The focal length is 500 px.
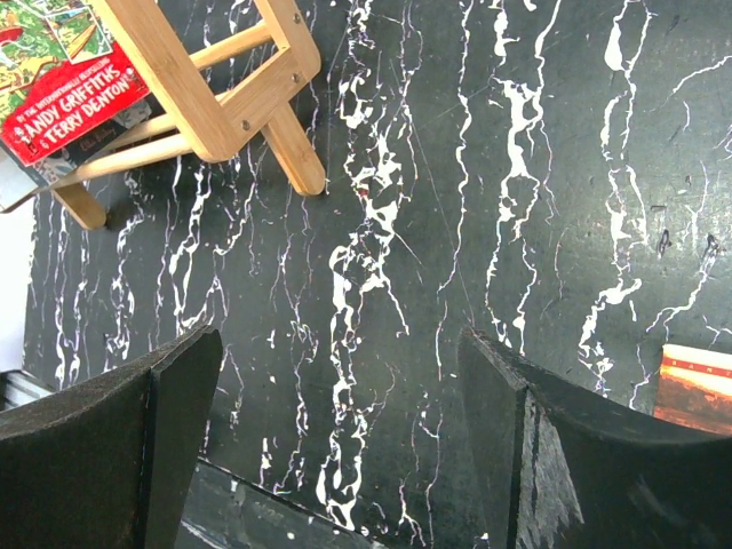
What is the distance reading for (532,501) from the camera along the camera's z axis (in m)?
0.087

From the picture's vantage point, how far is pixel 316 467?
39.5cm

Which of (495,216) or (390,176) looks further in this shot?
(390,176)

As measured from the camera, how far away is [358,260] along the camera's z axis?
1.243ft

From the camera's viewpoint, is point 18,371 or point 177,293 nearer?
point 177,293

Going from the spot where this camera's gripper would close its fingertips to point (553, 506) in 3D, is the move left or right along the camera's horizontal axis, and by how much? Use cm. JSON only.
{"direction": "right", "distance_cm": 3.9}

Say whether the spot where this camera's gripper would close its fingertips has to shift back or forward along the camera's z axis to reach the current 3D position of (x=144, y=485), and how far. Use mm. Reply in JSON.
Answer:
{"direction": "back", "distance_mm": 53}

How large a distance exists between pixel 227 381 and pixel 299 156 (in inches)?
8.73

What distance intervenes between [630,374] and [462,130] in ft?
0.600

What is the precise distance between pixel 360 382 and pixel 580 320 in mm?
164

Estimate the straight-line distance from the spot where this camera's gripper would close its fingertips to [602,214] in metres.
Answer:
0.204

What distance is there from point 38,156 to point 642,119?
0.438 meters

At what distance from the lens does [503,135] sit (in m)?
0.318

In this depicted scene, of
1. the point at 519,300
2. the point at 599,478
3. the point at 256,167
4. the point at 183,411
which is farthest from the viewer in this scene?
the point at 256,167

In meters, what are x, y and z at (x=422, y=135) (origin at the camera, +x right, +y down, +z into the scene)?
(0.040, -0.098, 0.351)

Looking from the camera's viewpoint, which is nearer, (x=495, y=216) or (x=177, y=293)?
(x=495, y=216)

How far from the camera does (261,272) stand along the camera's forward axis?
0.439 metres

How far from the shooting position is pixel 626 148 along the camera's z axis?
0.278 metres

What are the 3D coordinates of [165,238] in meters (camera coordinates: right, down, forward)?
(-0.213, -0.038, 0.523)

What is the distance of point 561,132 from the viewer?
0.979ft

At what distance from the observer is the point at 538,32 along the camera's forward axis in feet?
1.012

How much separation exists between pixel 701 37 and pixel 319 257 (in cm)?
27.9

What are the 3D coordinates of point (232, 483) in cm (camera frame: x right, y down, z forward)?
(-12.3, 19.3, 45.2)

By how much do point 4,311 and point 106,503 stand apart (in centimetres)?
82.1

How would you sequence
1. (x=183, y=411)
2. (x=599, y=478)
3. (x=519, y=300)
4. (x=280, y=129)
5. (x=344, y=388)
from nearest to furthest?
(x=599, y=478) → (x=183, y=411) → (x=519, y=300) → (x=280, y=129) → (x=344, y=388)

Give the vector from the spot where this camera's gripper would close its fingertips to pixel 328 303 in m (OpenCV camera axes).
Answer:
(-0.020, 0.004, 0.245)

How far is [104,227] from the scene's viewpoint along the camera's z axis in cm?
59.4
